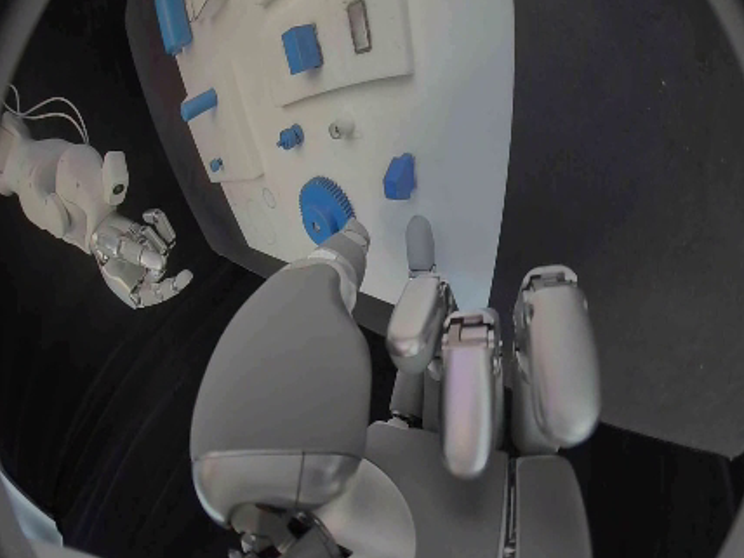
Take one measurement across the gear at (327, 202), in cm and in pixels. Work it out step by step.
True size ≈ 4.7 cm
Edge pixels: (302, 222), (342, 191)
Apparent size = √((342 - 302)² + (222 - 191)²) = 51 px
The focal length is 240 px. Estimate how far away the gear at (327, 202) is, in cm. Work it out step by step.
Depth = focal length · true size / apparent size = 240 · 4.7 / 51 = 22.1 cm
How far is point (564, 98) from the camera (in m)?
0.086
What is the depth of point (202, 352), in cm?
79.5
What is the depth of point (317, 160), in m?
0.195
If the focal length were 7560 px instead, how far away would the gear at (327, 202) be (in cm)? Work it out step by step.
Depth = focal length · true size / apparent size = 7560 · 4.7 / 51 = 696.7 cm
